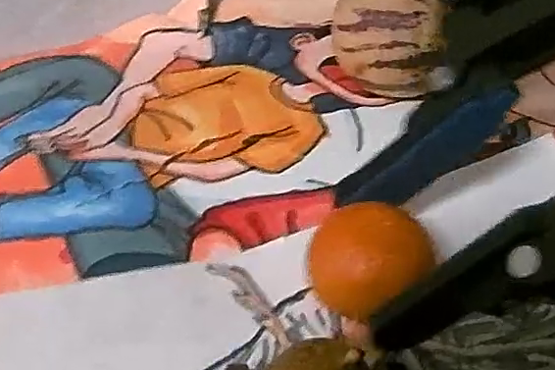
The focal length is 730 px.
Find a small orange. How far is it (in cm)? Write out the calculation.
Pixel: (369, 254)
Edges: (315, 292), (412, 218)
Size in the image = √((412 - 315)² + (292 - 218)²) = 122 px
Actual size ≈ 3.1 cm
Depth = focal length · actual size / size in the image = 730 · 3.1 / 122 = 18.5 cm
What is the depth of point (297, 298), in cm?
20.0
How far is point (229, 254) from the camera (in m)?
0.216
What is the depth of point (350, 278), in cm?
18.1
